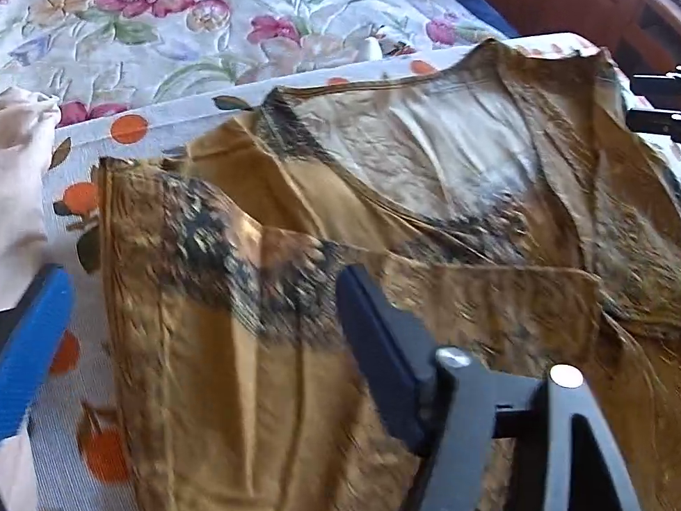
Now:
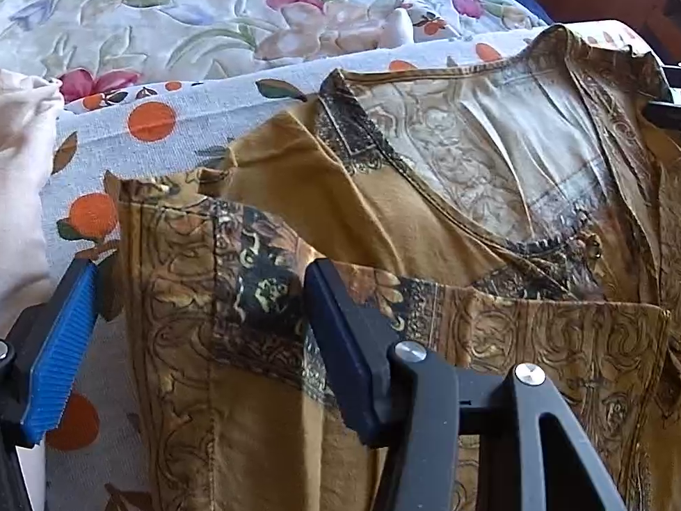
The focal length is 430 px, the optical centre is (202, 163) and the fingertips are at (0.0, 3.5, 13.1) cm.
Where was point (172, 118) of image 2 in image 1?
[145, 126]
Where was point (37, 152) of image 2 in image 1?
[40, 147]
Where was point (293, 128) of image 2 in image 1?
[238, 130]
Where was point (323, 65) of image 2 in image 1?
[269, 84]
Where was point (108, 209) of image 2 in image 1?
[94, 192]
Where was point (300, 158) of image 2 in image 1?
[243, 152]
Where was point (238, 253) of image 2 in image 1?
[182, 209]
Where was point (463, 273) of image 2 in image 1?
[381, 241]
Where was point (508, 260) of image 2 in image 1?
[425, 232]
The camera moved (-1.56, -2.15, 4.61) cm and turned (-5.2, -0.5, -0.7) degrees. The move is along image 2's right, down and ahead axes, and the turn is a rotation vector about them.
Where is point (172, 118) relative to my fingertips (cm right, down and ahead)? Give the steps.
Same point in image 1: (145, 126)
Lens distortion: small
Corrected for the turn = (145, 126) rotated by (5.2, 0.5, 0.7) degrees = (149, 86)
Disparity in y = 86 - 118 = -32 px
Pixels from centre = 86 - 163 = -77 px
Depth = (focal length * move down - pixels from centre * move ahead) / disparity = (430 * (-2.15) - (-77) * 4.61) / (-32) = (-924.5 - (-354.97)) / (-32) = -569.53 / (-32) = 17.8 cm
Right of the camera = (x - centre x) * depth / focal length = (172 - 202) * 17.8 / 430 = -1.2 cm
Down from the camera = (y - centre y) * depth / focal length = (118 - 163) * 17.8 / 430 = -1.9 cm
From the fingertips = (right, down, depth) - fingertips = (-1.2, -1.9, 17.8) - (0.0, 3.5, 13.1) = (-1.2, -5.4, 4.7) cm
Between the fingers? no
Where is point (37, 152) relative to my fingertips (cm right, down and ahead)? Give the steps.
Same point in image 1: (40, 147)
Lens distortion: small
Corrected for the turn = (40, 147) rotated by (5.2, 0.5, 0.7) degrees = (43, 106)
Disparity in y = 106 - 152 = -46 px
Pixels from centre = 106 - 163 = -57 px
Depth = (focal length * move down - pixels from centre * move ahead) / disparity = (430 * (-2.15) - (-57) * 4.61) / (-46) = (-924.5 - (-262.77)) / (-46) = -661.73 / (-46) = 14.4 cm
Right of the camera ≈ -5.8 cm
Down from the camera ≈ -0.4 cm
From the fingertips = (right, down, depth) - fingertips = (-5.8, -0.4, 14.4) - (0.0, 3.5, 13.1) = (-5.8, -3.9, 1.3) cm
Between the fingers? no
